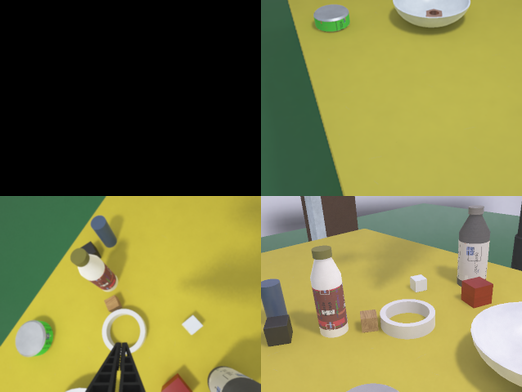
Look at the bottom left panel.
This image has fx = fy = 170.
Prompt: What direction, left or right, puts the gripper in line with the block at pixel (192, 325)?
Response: right

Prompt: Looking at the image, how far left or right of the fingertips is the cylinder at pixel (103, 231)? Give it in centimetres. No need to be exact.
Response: left 5 cm

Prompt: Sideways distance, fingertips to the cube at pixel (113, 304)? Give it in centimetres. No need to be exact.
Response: left 3 cm

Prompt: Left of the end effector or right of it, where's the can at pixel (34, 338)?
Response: left

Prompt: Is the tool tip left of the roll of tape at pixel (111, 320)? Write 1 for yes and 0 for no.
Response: 0

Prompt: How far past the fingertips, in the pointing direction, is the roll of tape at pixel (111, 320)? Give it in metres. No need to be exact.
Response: 0.21 m

